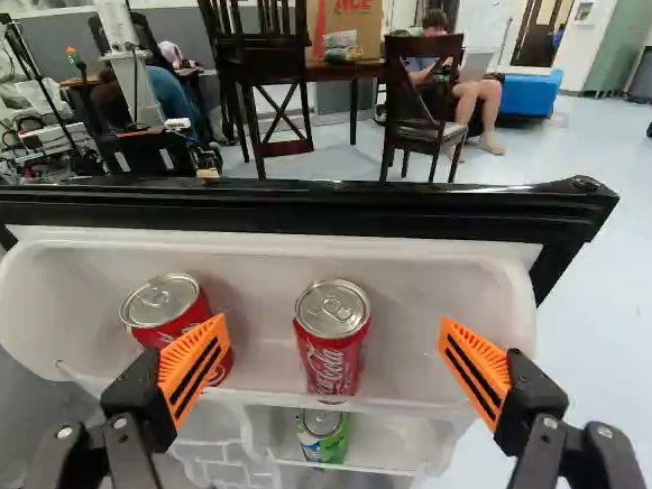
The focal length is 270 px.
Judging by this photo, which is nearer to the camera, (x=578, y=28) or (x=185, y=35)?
(x=185, y=35)

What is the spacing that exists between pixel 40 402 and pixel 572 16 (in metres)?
7.939

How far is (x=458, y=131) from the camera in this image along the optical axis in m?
1.661

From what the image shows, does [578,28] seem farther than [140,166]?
Yes

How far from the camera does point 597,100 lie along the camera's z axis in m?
4.869

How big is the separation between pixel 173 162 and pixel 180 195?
47.36 inches

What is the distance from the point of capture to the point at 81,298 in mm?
241

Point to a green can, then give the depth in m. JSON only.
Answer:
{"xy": [323, 441], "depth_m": 0.273}

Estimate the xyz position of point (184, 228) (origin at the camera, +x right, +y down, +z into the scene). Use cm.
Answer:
(-9.9, -1.1, 19.4)

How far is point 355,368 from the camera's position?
0.192 m

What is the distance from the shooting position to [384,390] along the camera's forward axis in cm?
22.2

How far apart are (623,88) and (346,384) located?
829.5 centimetres

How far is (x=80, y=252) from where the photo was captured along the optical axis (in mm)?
224

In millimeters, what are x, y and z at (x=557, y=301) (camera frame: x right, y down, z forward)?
(1003, 245, 1094)

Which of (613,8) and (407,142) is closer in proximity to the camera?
(407,142)

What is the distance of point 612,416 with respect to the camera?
71.5 cm

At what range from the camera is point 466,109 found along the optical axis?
7.731ft

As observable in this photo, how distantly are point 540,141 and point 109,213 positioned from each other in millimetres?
3811
